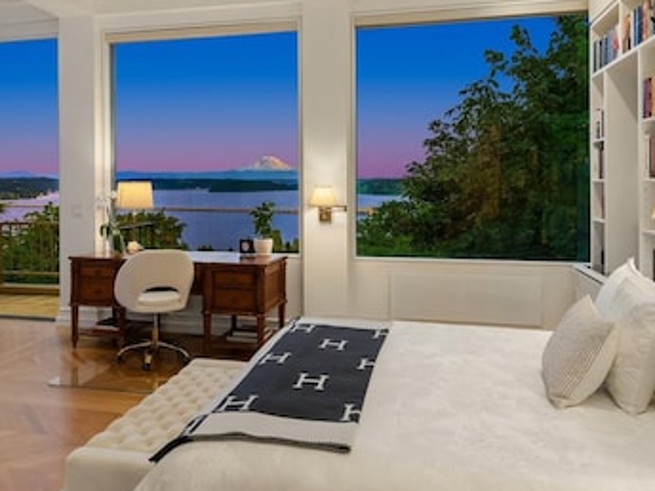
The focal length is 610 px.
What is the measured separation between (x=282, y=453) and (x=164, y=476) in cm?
32

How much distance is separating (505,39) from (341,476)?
4.91 m

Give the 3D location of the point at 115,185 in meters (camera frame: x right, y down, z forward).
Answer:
(-2.03, -0.57, 5.58)

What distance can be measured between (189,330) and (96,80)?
2.43 meters

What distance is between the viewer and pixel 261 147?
21.3 feet

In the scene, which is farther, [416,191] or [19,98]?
[19,98]

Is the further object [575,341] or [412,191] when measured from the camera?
[412,191]

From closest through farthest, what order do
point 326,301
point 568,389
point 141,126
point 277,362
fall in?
1. point 568,389
2. point 277,362
3. point 326,301
4. point 141,126

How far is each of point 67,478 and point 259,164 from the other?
455 centimetres

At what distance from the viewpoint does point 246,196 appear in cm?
602

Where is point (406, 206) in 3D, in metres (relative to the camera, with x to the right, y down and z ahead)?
(0.71, -0.37, 5.64)

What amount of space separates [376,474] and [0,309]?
20.1ft

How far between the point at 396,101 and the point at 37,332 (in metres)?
4.17

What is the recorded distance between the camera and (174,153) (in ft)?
22.0

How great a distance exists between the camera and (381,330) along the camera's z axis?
10.2 feet

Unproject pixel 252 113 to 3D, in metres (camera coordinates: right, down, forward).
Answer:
(-0.89, -1.55, 6.88)

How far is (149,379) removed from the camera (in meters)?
4.13

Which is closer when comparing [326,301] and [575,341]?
[575,341]

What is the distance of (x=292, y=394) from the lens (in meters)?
2.11

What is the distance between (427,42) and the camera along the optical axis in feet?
20.9

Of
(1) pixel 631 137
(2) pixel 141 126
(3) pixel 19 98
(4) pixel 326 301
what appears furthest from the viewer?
(3) pixel 19 98

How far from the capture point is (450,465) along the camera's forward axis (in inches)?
64.6

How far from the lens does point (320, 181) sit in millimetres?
5074
